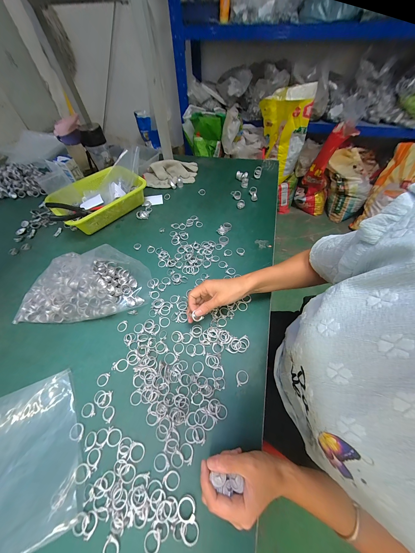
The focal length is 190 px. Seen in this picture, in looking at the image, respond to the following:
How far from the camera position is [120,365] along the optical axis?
37.4 cm

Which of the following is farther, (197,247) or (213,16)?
(213,16)

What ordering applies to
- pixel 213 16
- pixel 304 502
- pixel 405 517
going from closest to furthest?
pixel 405 517, pixel 304 502, pixel 213 16

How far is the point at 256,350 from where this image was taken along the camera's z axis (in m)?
0.38

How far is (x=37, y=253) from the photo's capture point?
1.802 ft

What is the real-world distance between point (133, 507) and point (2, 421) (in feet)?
0.81

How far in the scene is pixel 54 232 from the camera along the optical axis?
1.952 feet

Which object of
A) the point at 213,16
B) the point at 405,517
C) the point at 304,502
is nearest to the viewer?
the point at 405,517

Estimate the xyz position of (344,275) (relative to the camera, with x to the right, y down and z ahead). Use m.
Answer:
(0.184, -0.002, 0.256)

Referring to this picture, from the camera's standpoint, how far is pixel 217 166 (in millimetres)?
754

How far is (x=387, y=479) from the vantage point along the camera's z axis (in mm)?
158

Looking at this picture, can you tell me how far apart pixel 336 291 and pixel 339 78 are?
6.319 ft

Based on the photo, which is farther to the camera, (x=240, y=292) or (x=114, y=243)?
(x=114, y=243)

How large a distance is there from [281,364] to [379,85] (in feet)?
5.57

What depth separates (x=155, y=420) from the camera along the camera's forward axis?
12.63 inches

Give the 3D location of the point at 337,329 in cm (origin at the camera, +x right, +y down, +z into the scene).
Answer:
(14.4, 5.9, 21.1)

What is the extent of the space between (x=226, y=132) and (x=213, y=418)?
5.728 feet

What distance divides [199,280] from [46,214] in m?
0.60

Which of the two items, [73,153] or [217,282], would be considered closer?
[217,282]

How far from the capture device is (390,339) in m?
0.17

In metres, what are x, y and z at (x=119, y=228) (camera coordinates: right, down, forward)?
(-0.281, -0.155, 0.607)

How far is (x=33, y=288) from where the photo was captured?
449 millimetres

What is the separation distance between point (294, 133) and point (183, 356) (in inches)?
62.89
